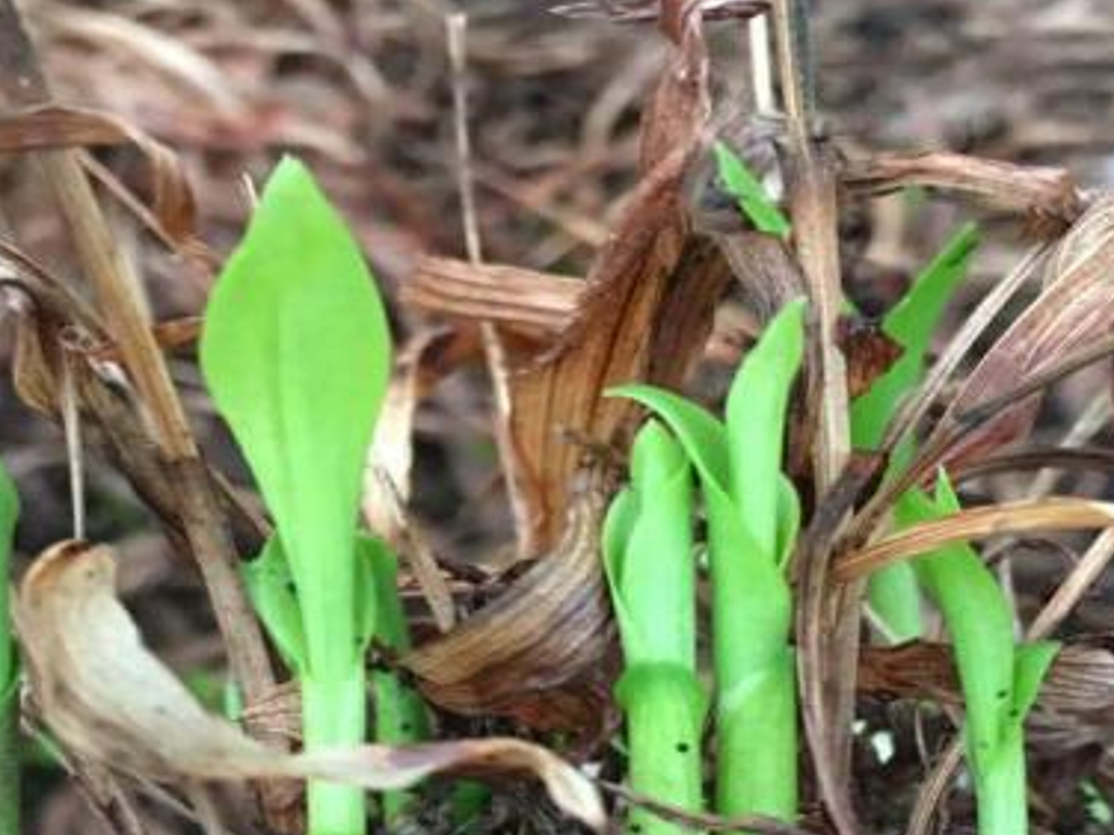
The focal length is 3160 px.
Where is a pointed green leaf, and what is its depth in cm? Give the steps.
Location: (300, 395)
Endpoints: (282, 164), (324, 679)
Span in pixels = sqrt((324 - 282)**2 + (679 - 164)**2) = 517 px
Real span ~ 3.8 cm
Distance from the camera = focal length * real span / span in pixels = 3160 * 3.8 / 517 = 23.2 cm
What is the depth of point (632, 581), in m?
0.25
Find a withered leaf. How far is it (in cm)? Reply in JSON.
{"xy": [632, 267], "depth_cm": 25.2}
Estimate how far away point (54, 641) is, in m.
0.22
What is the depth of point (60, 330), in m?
0.26
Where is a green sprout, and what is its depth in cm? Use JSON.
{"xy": [315, 611], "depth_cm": 24.1}
